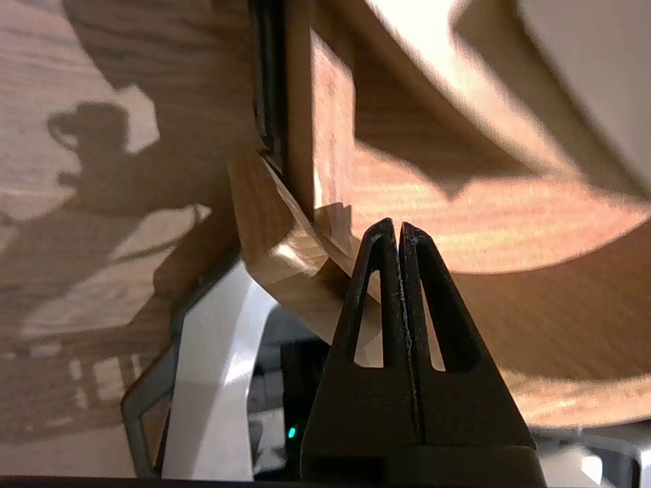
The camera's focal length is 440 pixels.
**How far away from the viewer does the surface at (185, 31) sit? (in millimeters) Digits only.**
648

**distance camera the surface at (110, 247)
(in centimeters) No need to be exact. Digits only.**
73

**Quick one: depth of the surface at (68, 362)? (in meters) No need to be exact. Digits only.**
0.79

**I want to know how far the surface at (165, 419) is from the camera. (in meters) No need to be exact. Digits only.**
0.58

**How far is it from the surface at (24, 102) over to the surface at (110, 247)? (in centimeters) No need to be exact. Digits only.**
23

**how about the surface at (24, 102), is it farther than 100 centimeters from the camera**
No.

